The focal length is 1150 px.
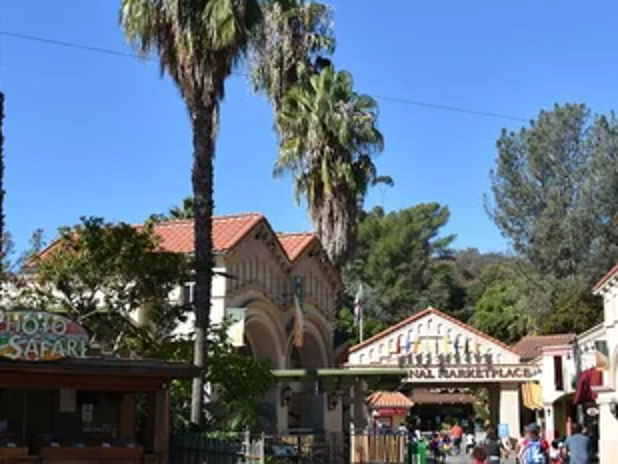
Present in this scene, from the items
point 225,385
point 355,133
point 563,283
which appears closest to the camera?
point 225,385

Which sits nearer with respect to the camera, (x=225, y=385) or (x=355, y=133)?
(x=225, y=385)

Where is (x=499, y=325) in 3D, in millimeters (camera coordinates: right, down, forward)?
(12267, 6007, 73742)

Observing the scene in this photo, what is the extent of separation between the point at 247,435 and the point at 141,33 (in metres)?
9.00

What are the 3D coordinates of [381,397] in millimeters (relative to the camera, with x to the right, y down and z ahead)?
(3331, 7596, 53113)

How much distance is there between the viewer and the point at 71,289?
26475 millimetres

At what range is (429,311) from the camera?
46229 millimetres

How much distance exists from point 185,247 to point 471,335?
48.8 feet

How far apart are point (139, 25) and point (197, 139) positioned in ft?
9.04

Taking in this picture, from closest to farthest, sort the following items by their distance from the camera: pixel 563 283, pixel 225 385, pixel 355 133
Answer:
1. pixel 225 385
2. pixel 355 133
3. pixel 563 283

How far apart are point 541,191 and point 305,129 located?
34.7 meters

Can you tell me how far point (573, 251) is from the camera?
67.3 meters

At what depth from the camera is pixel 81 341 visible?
20598mm

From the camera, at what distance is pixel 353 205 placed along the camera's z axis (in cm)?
3748

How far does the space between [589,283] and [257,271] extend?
35.3 metres

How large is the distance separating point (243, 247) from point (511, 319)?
3943cm

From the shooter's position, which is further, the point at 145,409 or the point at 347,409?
the point at 347,409

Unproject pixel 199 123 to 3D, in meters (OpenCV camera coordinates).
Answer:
(-2.40, -2.39, 25.15)

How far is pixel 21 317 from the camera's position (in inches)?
780

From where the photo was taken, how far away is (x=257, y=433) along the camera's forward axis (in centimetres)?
2860

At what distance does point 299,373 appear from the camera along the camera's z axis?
102 feet

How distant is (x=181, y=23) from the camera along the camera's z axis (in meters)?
24.6
